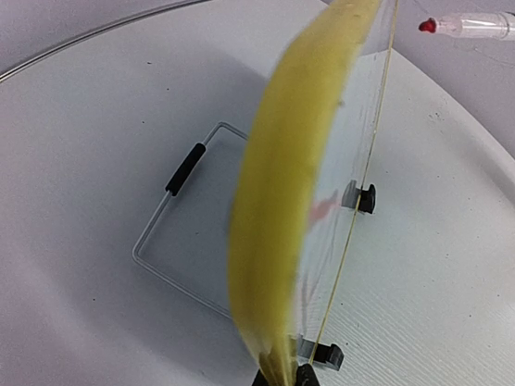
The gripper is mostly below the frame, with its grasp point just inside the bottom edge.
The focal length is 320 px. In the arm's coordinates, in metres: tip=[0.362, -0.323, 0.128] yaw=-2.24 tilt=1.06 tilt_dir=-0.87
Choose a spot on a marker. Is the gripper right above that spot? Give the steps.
Marker: pixel (501, 25)
Spot straight below the gripper: (227, 384)
Offset right in the picture ≈ 0.033 m
Offset up in the picture ≈ 0.079 m
Picture right, in the arm's axes = (cos(yaw), sin(yaw)) = (cos(-2.24), sin(-2.24)) = (-0.620, -0.784)
Picture up, in the arm's axes = (-sin(yaw), cos(yaw)) = (0.784, -0.620)
Move = offset right × picture right + offset up × picture up = 0.033 × (-0.620, -0.784) + 0.079 × (0.784, -0.620) = (0.041, -0.075) m
Target = tip + move = (0.362, -0.323) + (0.041, -0.075) = (0.403, -0.398) m
Length of the move = √(0.041² + (-0.075)²) = 0.085 m
Lined up (within 0.02 m)? 0.085 ≥ 0.02, so no
